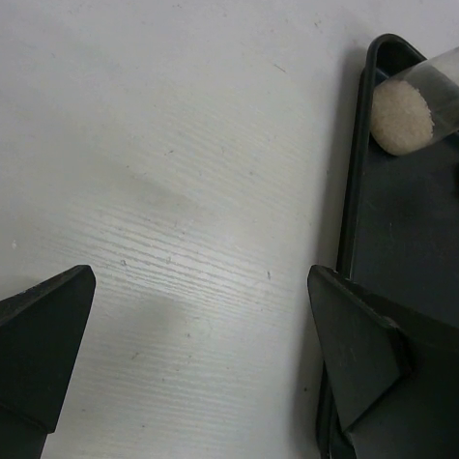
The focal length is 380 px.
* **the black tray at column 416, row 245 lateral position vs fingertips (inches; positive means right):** 6.9
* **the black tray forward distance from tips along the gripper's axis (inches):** 4.2
